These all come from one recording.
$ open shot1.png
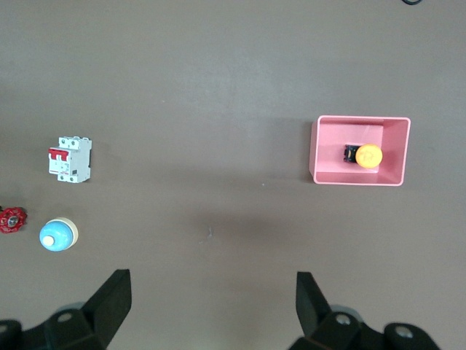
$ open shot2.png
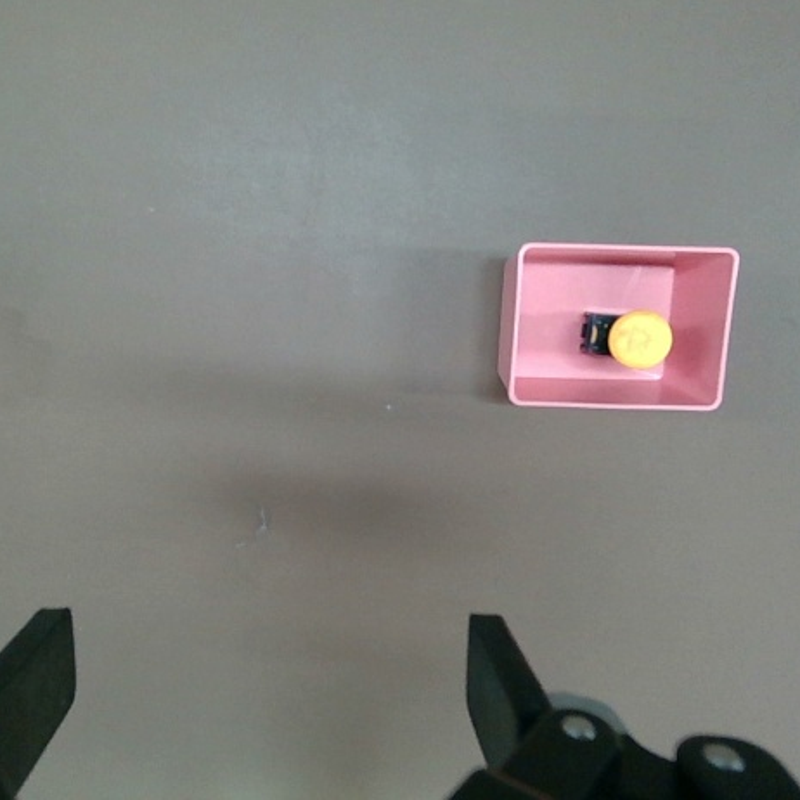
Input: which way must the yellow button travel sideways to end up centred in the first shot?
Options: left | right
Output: left
